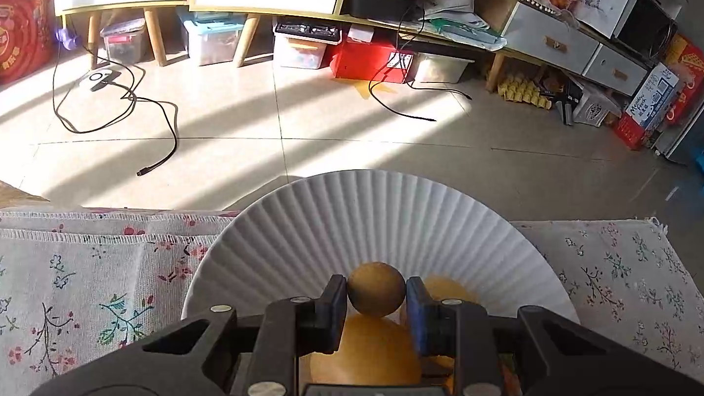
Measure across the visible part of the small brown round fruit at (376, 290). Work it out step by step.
True span ≈ 2.3 cm
Endpoints: (376, 262), (376, 317)
Apparent span = 317 - 262 = 55 px
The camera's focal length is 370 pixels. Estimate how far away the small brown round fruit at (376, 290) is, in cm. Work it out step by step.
Depth = focal length × true span / apparent span = 370 × 2.3 / 55 = 15.5 cm
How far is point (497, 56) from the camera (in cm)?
112.5
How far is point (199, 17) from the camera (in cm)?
80.5
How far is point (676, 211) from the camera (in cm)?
127.3
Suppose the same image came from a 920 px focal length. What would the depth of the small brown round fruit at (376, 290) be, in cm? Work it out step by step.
Depth = focal length × true span / apparent span = 920 × 2.3 / 55 = 38.5 cm
